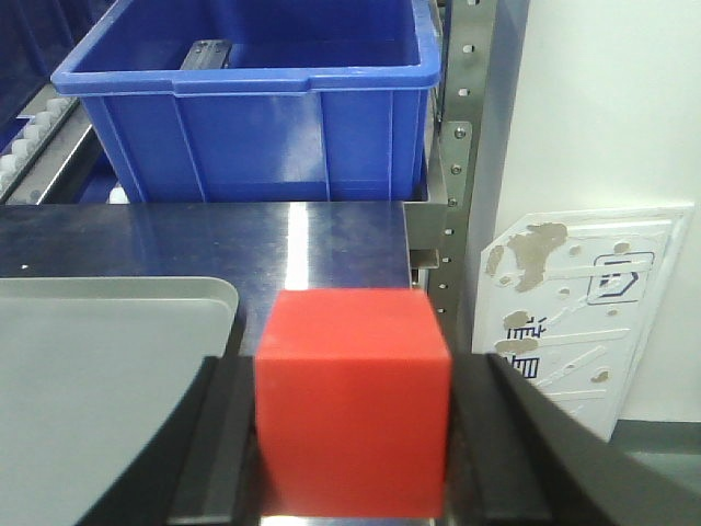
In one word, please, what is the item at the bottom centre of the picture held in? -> Gripper
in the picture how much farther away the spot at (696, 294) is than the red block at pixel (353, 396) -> ~824 mm
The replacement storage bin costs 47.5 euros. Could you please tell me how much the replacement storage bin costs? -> The replacement storage bin costs 47.5 euros.
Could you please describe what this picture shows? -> A dark gripper holds a red block over a shiny work surface, with a grey tray to the left, a blue bin behind and a worn white panel to the right.
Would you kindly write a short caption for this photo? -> A red block is held above a shiny work surface near a blue bin.
